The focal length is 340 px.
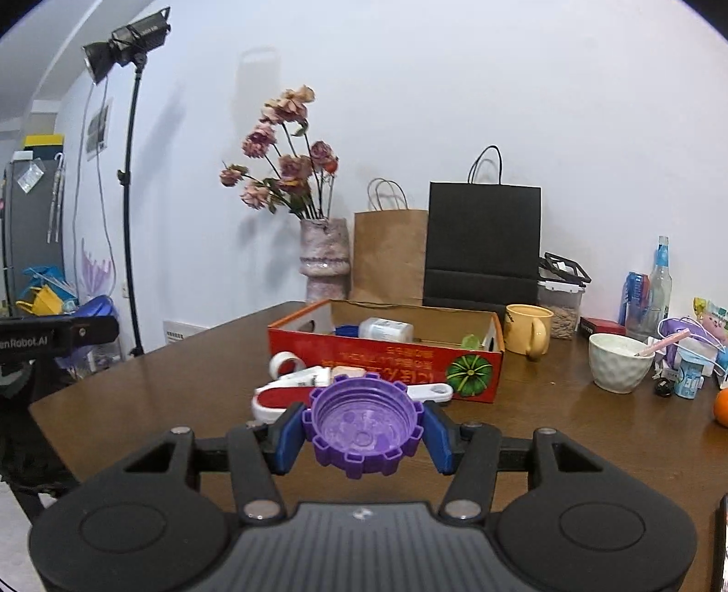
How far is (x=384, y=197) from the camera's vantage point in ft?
2.880

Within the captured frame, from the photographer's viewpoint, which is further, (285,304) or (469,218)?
(285,304)

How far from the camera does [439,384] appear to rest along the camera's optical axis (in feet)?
1.330

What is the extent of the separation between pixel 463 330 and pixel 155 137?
1.521 m

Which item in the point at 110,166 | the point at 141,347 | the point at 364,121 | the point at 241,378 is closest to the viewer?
the point at 241,378

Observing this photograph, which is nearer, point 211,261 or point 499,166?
point 499,166

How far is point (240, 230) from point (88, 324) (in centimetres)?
101.0

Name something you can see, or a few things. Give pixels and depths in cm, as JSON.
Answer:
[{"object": "yellow mug", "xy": [528, 335], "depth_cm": 55.7}, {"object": "white bottle", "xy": [386, 328], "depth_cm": 58.3}, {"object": "white bowl", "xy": [617, 359], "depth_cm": 37.9}, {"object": "purple ridged cap", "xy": [364, 421], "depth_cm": 13.5}, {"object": "brown paper bag", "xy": [391, 254], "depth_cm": 82.9}, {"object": "red cardboard box", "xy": [386, 359], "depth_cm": 43.0}]

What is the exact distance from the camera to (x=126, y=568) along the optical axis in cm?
2.9

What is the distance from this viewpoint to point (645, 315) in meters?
0.574

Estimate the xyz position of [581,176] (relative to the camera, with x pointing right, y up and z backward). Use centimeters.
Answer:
(51.7, 30.1, -66.4)

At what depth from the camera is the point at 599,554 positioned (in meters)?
0.033

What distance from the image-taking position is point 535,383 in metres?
0.454

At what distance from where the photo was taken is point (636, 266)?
0.639 metres

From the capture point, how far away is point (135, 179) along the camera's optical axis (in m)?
1.331

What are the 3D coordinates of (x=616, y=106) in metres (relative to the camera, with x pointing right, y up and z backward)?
(0.622, 0.495, -0.578)

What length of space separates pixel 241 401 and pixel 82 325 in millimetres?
285

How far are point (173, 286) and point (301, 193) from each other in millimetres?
868
